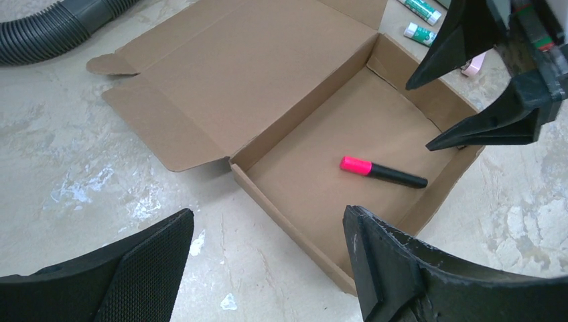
1. Facing the camera, which way do I nudge the lid at (235, 58) so it gets nearer the green-and-white glue stick at (416, 33), my right or left?
left
2. Suppose something hits the lid at (235, 58) on the side next to the green-and-white glue stick at (416, 33). Does the lid at (235, 58) move right or left in the image?
left
